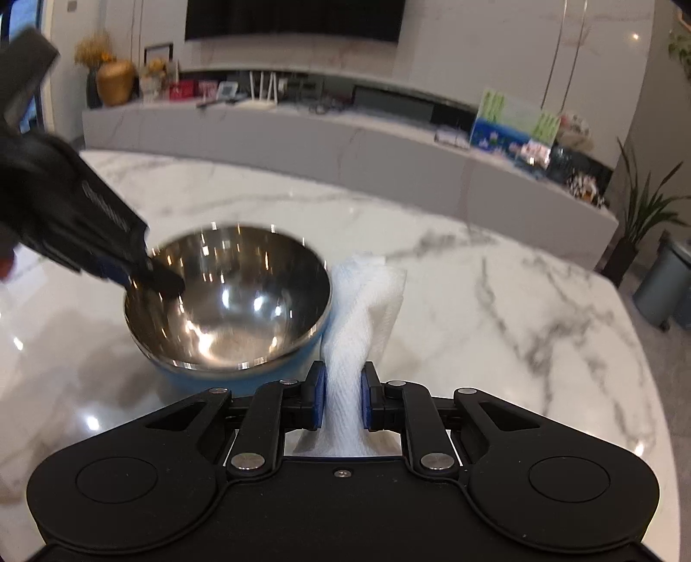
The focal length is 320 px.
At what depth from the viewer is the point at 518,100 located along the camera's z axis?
109.5cm

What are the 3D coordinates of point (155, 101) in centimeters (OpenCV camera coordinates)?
(-117.2, -118.2, 150.4)

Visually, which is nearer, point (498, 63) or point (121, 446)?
point (121, 446)

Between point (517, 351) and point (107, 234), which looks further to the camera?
point (517, 351)

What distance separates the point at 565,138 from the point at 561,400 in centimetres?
138.6

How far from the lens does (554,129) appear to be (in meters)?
1.103

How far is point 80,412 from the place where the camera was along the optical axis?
0.529 feet

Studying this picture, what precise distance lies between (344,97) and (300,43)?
373mm

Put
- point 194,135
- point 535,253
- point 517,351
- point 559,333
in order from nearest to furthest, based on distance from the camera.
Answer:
point 517,351 → point 559,333 → point 535,253 → point 194,135

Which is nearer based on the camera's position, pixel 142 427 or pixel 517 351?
pixel 142 427

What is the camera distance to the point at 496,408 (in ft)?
0.260

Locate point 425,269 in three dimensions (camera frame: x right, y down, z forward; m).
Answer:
(0.088, -0.024, 0.340)

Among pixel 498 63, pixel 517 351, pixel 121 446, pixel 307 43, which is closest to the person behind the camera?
pixel 121 446

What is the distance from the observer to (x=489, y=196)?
1218 millimetres

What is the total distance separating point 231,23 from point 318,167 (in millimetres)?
971

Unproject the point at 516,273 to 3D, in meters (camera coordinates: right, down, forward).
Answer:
(0.217, -0.023, 0.365)

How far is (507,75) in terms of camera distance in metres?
1.062

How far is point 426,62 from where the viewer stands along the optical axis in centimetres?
115.5

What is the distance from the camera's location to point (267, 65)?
1.351 m

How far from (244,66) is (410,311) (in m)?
1.752

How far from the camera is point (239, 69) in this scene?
1.401 m

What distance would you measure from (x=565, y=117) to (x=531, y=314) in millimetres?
1361

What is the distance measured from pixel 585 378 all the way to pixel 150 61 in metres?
2.503
